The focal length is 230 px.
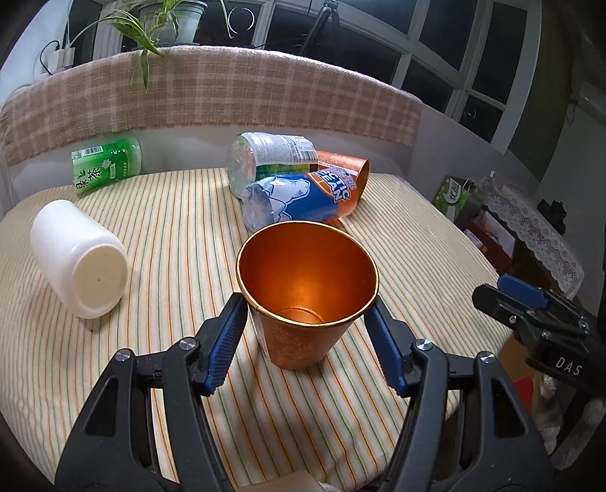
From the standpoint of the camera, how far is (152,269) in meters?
0.179

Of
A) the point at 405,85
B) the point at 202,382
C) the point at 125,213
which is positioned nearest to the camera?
the point at 202,382

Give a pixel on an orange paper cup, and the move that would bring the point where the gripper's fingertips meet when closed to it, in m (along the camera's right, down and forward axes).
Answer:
(307, 295), offset (0.002, 0.005, 0.033)

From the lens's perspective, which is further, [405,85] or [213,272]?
[405,85]

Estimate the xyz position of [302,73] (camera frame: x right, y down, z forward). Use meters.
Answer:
(-0.002, -0.280, 0.319)

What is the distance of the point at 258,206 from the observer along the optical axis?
0.709 ft

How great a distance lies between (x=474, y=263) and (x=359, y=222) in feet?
0.728

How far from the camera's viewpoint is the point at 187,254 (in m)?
0.203

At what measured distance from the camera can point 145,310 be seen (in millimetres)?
149

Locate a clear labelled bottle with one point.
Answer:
(271,156)

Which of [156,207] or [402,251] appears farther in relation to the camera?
[402,251]

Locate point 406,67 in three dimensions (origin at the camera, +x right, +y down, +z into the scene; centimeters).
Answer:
(64.5, -109.0, 107.2)

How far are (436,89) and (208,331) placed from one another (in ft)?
6.399

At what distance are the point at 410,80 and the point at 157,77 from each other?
1543mm

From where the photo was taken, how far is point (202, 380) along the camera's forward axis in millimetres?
62

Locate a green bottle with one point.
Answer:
(106,166)

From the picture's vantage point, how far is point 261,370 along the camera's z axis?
14.4cm

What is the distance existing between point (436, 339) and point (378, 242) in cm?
14.4

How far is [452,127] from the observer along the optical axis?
1.767 ft

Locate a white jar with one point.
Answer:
(79,263)

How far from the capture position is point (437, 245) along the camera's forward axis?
12.76 inches
